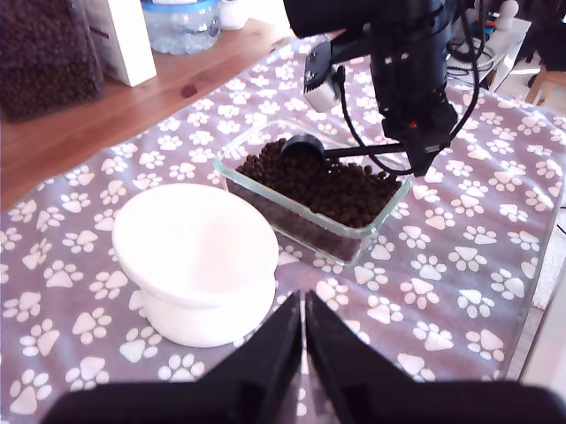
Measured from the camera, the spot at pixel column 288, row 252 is 0.41m away.
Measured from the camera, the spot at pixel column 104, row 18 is 0.57m away.
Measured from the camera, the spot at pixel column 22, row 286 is 0.37m away.
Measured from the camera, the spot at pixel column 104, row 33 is 0.59m away.
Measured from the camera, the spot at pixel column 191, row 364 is 0.32m away.
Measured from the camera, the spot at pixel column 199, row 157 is 0.51m away.
